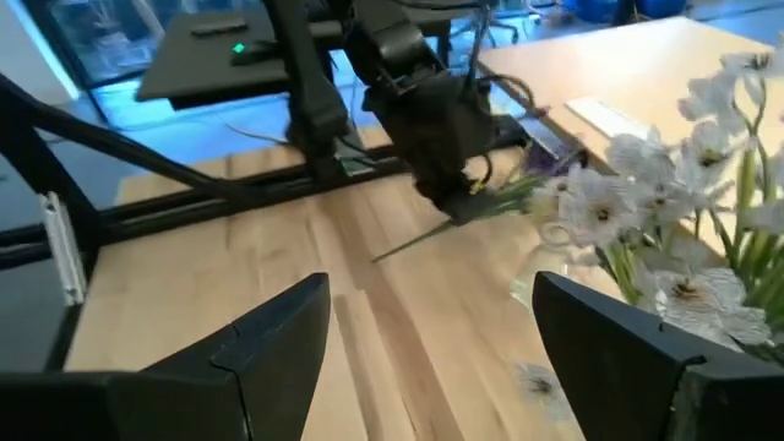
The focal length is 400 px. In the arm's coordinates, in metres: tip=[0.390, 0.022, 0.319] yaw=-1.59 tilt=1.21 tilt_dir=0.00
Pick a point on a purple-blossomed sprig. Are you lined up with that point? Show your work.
Purple-blossomed sprig: at (518, 192)
Going straight down, the gripper lands: below the image
Offset right in the image ≈ 0.113 m
Offset up in the image ≈ 0.297 m
Image right, in the arm's axes = (cos(yaw), sin(yaw)) = (cos(-1.59), sin(-1.59)) = (-0.019, -1.000)
Image up, in the arm's axes = (-sin(yaw), cos(yaw)) = (1.000, -0.019)
Move = offset right · image right + offset up · image up = 0.113 · (-0.019, -1.000) + 0.297 · (1.000, -0.019) = (0.295, -0.119) m
Goal = tip + move = (0.390, 0.022) + (0.295, -0.119) = (0.685, -0.097) m
Distance to move = √(0.295² + (-0.119)²) = 0.318 m
Lined up (within 0.02 m)? 0.318 ≥ 0.02, so no
